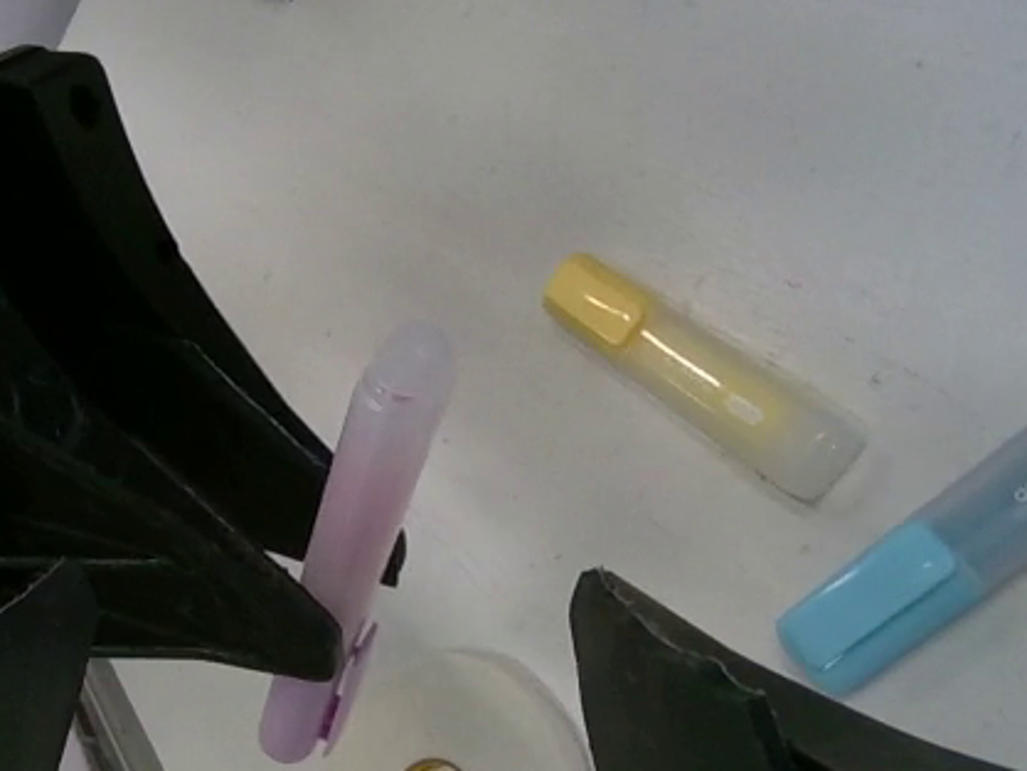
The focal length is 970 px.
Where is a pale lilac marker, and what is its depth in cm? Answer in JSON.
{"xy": [407, 385], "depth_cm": 15.9}
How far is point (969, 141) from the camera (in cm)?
25.1
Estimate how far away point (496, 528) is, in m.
0.331
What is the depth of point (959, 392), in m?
0.237
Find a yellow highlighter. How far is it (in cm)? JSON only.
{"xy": [735, 397], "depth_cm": 26.5}
